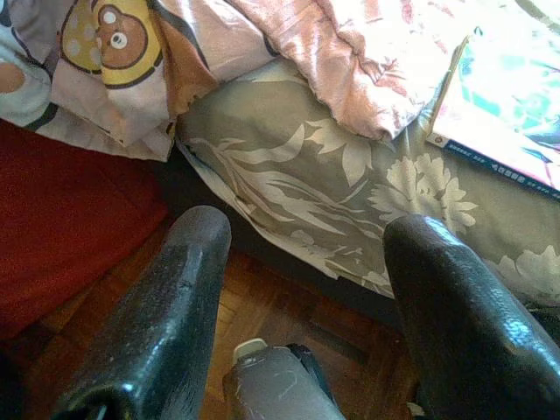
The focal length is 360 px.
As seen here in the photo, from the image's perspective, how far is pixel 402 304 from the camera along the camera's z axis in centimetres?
9.4

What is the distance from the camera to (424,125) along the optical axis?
0.313 meters

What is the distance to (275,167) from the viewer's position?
14.77 inches

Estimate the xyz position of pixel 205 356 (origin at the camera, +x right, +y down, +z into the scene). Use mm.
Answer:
(-17, 31, 76)

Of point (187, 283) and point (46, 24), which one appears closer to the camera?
point (187, 283)

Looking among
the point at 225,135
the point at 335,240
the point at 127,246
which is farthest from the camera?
the point at 127,246

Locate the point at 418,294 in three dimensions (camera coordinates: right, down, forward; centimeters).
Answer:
(3.1, 1.9, 8.3)

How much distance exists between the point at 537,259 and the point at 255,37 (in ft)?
1.043

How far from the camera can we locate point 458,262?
7.1 cm

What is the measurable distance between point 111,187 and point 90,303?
0.233 m

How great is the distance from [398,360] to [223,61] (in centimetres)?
57.8

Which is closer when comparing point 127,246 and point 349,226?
point 349,226

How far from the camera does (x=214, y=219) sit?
0.306 feet

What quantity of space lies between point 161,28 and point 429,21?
25.1 cm

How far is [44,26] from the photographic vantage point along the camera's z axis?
0.319 m

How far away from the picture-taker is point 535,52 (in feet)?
1.262

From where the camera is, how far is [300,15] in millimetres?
305

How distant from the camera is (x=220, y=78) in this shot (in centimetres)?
31.7

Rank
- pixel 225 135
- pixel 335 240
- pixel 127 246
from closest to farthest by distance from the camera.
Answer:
pixel 225 135 < pixel 335 240 < pixel 127 246

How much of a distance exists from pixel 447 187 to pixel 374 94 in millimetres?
106

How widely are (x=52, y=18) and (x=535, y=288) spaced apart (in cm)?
51.2

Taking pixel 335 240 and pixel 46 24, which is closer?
pixel 46 24

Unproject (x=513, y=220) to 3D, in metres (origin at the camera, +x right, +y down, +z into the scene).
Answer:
(0.203, 0.009, 0.315)
